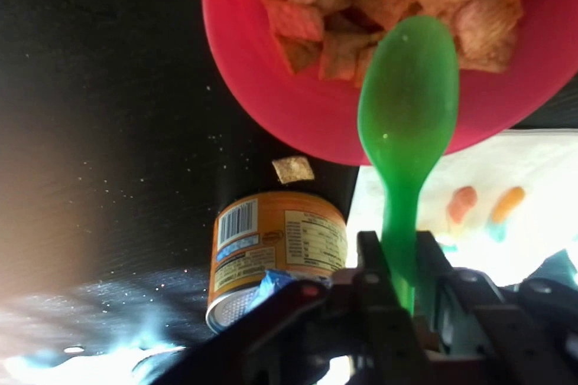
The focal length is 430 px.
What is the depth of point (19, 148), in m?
0.216
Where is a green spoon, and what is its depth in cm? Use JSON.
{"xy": [408, 104], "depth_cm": 13.6}
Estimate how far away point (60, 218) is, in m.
0.262
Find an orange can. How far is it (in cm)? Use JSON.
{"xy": [281, 234], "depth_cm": 23.3}
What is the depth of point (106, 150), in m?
0.221
